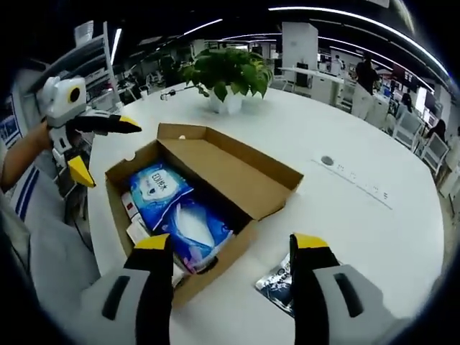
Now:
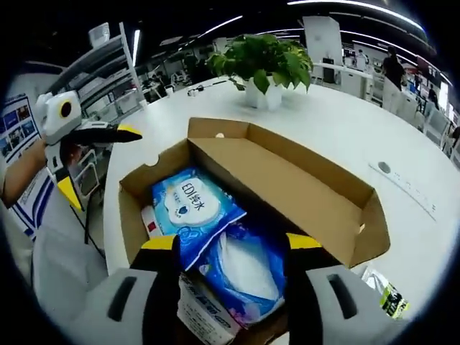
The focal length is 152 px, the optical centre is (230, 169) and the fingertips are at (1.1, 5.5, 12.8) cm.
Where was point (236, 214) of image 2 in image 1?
[187, 190]
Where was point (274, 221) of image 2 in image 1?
[214, 195]
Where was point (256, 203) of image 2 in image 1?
[203, 184]
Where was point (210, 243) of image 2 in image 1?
[169, 209]
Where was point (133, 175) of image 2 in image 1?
[115, 168]
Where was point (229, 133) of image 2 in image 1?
[190, 135]
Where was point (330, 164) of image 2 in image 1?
[265, 157]
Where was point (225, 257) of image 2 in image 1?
[179, 218]
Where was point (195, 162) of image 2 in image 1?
[163, 157]
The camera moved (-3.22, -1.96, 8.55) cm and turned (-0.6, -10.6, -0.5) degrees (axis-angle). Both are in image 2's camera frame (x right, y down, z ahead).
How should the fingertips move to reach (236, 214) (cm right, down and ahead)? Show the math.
Match in image 1: (187, 190)
Lens distortion: small
Without the rotation = (187, 190) rotated by (0.6, 10.6, 0.5) degrees = (216, 187)
Parallax in y = 187 − 214 = -27 px
Pixels from centre = 187 − 169 = 18 px
Depth = (focal length × move down − pixels from centre × move ahead) ÷ parallax = (152 × (-1.96) − 18 × 8.55) ÷ (-27) = (-297.92 − 153.9) ÷ (-27) = -451.82 ÷ (-27) = 16.7 cm
Right of the camera ≈ 0.7 cm
Down from the camera ≈ 5.1 cm
From the fingertips = (right, down, depth) − fingertips = (0.7, 5.1, 16.7) − (1.1, 5.5, 12.8) = (-0.4, -0.4, 3.9) cm
Is that point where the fingertips would close? no
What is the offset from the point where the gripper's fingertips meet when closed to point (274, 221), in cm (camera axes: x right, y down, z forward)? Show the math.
Match in image 1: (214, 195)
Lens distortion: too large to triangulate
Depth by eye ≈ 13.8 cm
Right of the camera ≈ 4.3 cm
Down from the camera ≈ 5.0 cm
From the fingertips = (right, down, depth) − fingertips = (4.3, 5.0, 13.8) − (1.1, 5.5, 12.8) = (3.2, -0.5, 1.0) cm
Is that point where the fingertips would close? maybe
